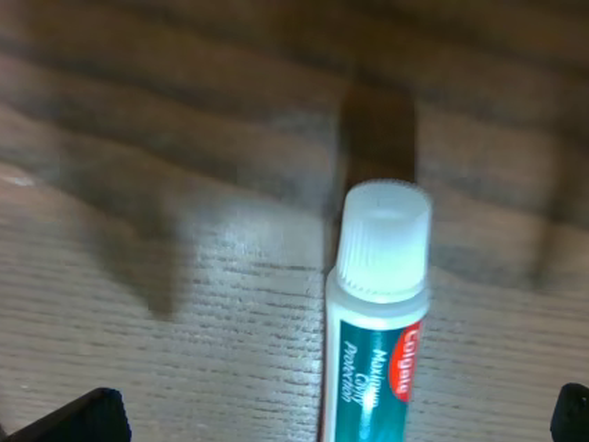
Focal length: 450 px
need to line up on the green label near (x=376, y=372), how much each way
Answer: 1.1 centimetres right, then 0.9 centimetres up
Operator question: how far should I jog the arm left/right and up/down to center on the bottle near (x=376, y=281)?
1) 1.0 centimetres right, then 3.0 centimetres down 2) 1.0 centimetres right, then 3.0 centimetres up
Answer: 2
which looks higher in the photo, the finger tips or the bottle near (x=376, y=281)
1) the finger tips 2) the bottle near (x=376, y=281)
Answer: 2
